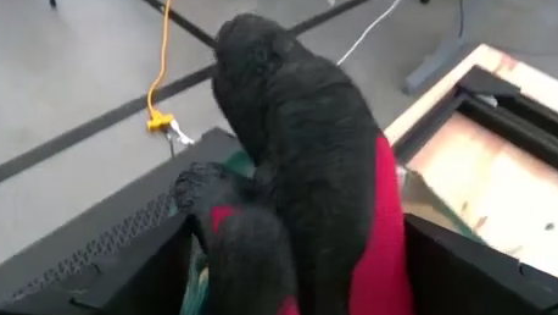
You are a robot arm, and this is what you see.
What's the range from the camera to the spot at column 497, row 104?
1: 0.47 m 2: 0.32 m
1
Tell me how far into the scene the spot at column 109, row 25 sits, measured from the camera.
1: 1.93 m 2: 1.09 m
1
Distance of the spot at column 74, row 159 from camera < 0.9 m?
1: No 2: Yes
1
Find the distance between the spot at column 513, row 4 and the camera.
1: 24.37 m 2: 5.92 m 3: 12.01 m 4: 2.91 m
4
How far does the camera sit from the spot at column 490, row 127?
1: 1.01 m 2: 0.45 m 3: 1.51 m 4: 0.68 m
2
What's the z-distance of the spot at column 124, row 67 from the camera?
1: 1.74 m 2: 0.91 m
1
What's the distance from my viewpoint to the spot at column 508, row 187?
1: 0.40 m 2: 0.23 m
1
